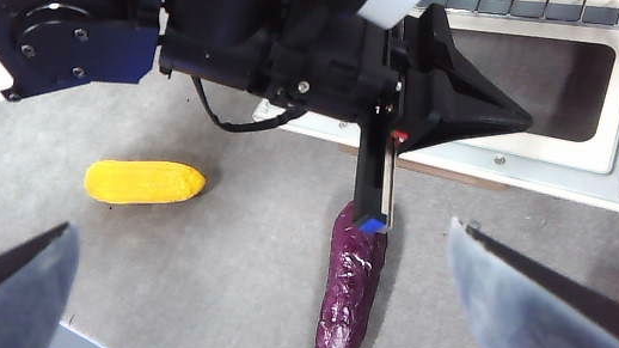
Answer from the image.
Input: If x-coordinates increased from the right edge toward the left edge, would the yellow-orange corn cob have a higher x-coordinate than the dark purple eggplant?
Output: Yes.
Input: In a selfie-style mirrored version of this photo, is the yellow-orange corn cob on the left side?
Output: No.
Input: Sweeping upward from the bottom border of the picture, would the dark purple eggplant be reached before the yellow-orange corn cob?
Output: Yes.
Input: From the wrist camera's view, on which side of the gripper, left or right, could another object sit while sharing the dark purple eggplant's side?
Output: Right.
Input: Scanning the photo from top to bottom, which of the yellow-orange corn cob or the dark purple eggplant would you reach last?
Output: The dark purple eggplant.
